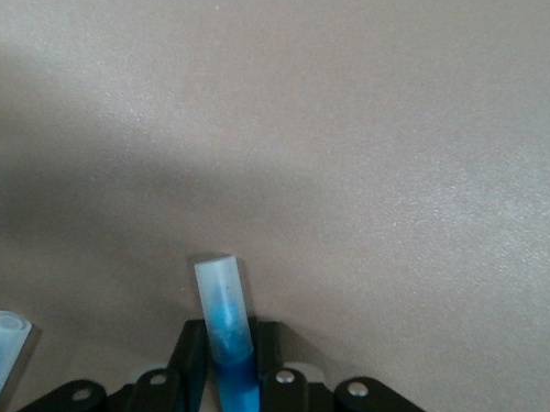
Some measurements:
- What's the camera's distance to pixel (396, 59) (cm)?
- Approximately 15.5 centimeters.
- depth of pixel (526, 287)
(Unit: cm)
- Approximately 15.2 centimeters.
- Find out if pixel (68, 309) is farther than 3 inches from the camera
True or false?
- True.
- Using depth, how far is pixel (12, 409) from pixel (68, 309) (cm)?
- Approximately 4.3 centimeters.
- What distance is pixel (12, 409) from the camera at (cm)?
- Approximately 15.9 centimeters.
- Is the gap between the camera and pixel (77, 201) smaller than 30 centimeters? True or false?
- True.
